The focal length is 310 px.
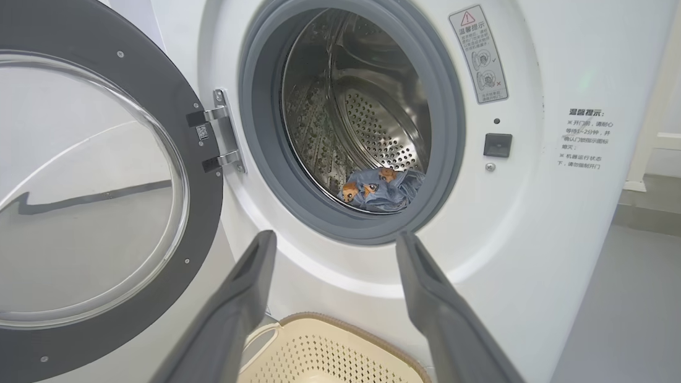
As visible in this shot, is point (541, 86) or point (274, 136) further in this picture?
point (274, 136)

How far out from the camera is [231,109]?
46.5 cm

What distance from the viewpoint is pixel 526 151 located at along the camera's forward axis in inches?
10.53

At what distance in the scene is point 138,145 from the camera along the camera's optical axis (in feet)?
1.323

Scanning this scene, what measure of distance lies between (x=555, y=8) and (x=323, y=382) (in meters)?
0.611

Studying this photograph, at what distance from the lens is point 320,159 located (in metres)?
0.599

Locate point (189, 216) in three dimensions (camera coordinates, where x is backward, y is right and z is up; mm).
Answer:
(-473, -242, -40)

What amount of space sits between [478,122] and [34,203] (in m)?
0.493

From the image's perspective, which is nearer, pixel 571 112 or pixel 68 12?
pixel 571 112

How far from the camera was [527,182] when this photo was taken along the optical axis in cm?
27.4

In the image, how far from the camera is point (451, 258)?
0.360m

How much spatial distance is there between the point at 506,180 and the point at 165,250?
47.0 cm

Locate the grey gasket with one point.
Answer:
[259,154]

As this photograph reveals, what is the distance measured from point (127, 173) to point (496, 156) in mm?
453

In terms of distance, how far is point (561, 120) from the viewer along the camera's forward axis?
0.765 feet

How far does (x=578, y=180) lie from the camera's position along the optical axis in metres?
0.245

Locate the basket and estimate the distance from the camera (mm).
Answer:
(333,364), 542 mm

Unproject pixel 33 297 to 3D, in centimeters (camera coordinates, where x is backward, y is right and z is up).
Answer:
(-32.8, -36.3, -12.6)

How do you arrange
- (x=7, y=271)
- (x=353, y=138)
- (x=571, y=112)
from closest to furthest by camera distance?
1. (x=571, y=112)
2. (x=7, y=271)
3. (x=353, y=138)
